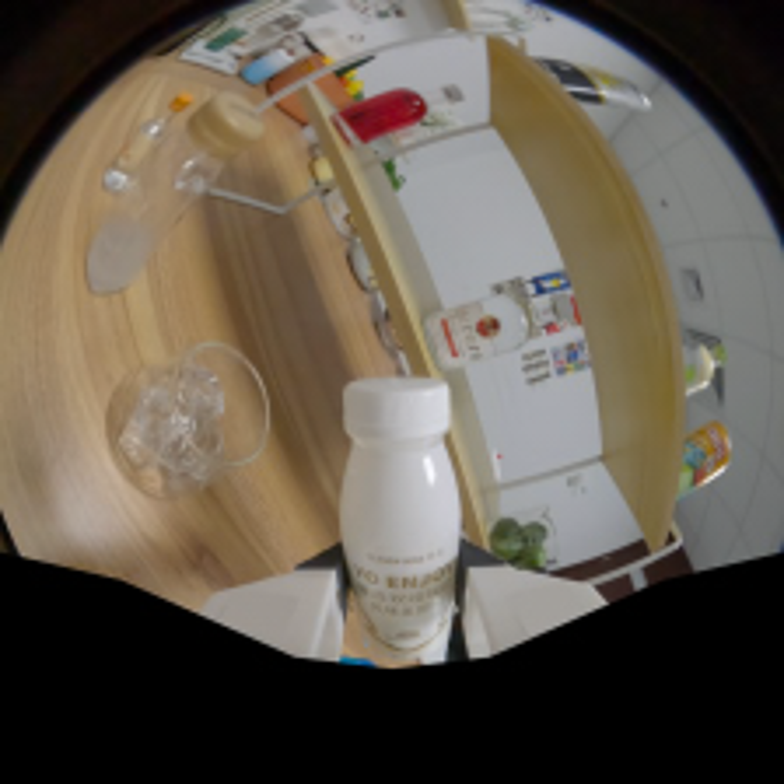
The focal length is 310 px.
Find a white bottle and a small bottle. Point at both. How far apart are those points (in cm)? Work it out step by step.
White bottle: at (397, 498), depth ≈ 8.8 cm
Small bottle: at (495, 323), depth ≈ 17.1 cm
Offset across the image ≈ 9.4 cm
Depth offset = 17.1 − 8.8 = 8.3 cm
Distance = √(offset across the image² + depth offset²) = √(9.4² + 8.3²) = 12.5 cm
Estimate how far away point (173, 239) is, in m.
0.183
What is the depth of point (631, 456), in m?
0.232
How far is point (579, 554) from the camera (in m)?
2.236
